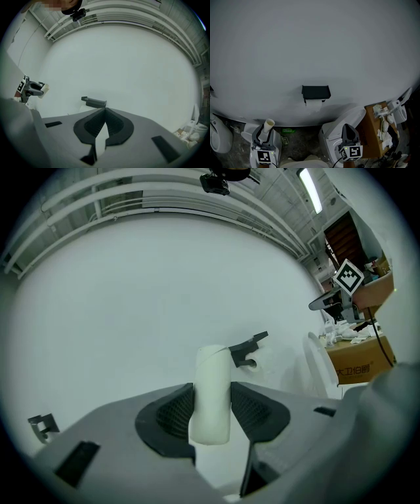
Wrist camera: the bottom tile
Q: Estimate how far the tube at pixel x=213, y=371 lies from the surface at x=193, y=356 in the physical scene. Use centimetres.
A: 26.5 centimetres
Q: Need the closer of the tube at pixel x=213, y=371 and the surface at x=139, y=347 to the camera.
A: the tube at pixel x=213, y=371
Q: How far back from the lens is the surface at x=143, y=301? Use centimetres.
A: 34.7 centimetres
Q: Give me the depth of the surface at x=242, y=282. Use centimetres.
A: 58.7 centimetres
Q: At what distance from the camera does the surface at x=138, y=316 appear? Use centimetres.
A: 32.7 centimetres
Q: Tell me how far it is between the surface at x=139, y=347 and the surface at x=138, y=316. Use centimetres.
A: 12.1 centimetres
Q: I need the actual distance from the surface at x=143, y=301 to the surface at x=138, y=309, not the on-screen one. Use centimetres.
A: 4.0 centimetres
